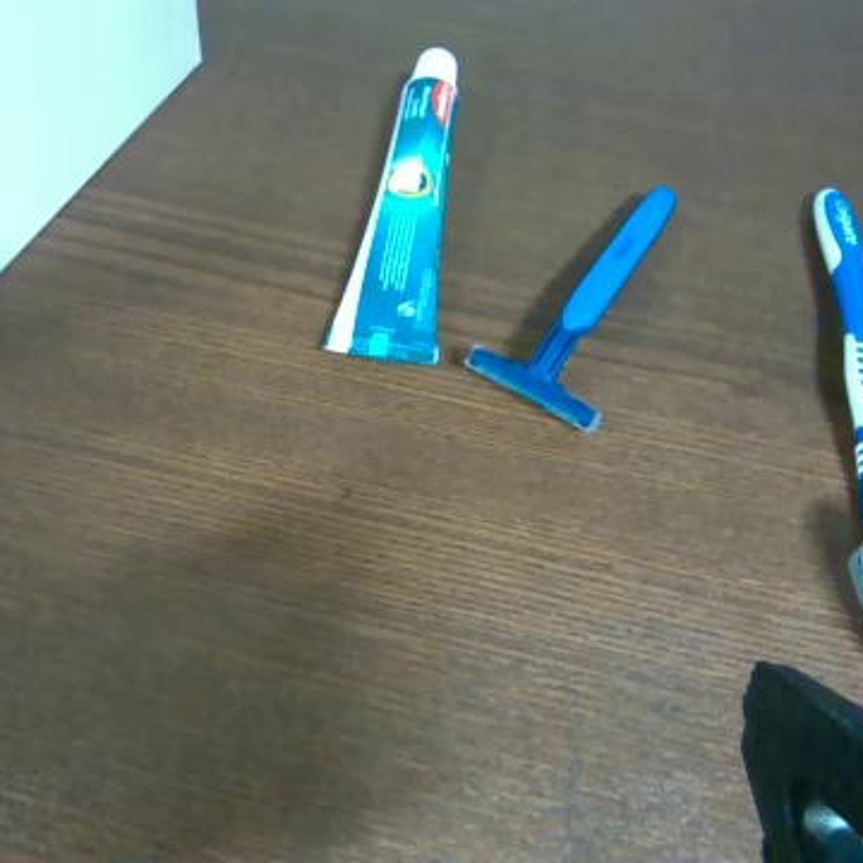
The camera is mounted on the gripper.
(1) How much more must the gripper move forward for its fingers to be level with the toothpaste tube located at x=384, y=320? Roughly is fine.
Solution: 0.16 m.
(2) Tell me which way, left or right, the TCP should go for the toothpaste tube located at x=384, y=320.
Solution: Right for the toothpaste tube located at x=384, y=320.
